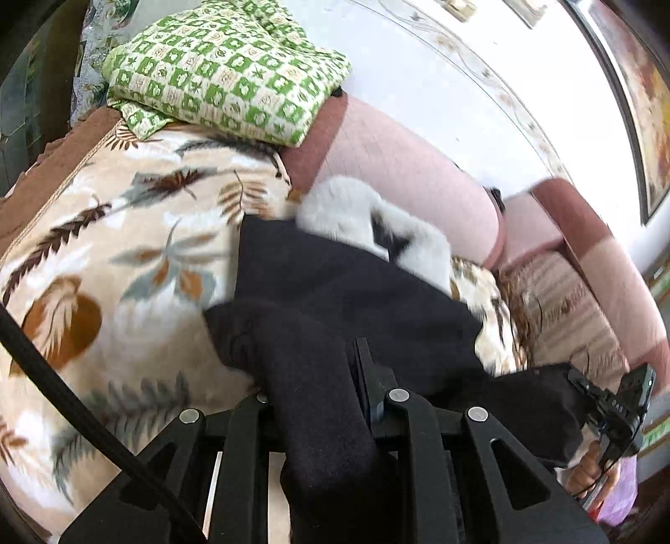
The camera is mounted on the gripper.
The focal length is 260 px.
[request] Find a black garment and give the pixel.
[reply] (335, 293)
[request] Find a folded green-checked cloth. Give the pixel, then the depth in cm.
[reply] (226, 71), 32.0 cm
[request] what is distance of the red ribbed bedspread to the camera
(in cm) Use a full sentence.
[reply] I don't see the red ribbed bedspread anywhere in the frame.
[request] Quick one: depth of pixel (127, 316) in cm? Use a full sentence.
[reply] The picture puts pixel (127, 316) at a depth of 21.9 cm.
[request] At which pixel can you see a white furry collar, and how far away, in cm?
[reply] (352, 209), 42.7 cm
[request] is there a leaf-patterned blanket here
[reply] yes
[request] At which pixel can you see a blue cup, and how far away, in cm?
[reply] This photo doesn't show any blue cup.
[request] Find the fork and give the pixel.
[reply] I can't see the fork here.
